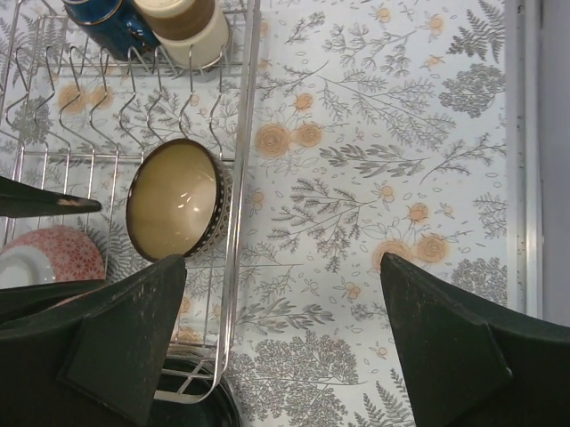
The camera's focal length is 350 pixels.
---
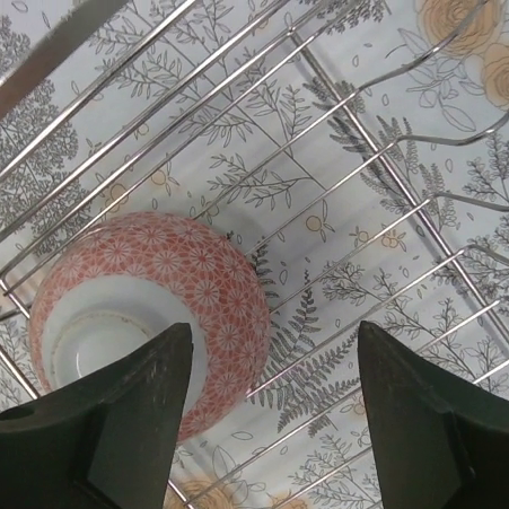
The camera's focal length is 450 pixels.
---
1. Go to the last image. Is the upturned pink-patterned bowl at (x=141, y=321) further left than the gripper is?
Yes
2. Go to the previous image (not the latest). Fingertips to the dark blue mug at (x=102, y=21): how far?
13.1 in
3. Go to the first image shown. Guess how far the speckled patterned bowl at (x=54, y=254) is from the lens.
13.4 in
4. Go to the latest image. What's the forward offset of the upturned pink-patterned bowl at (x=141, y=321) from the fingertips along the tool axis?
0.6 in
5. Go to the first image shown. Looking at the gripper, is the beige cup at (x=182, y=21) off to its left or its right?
Left
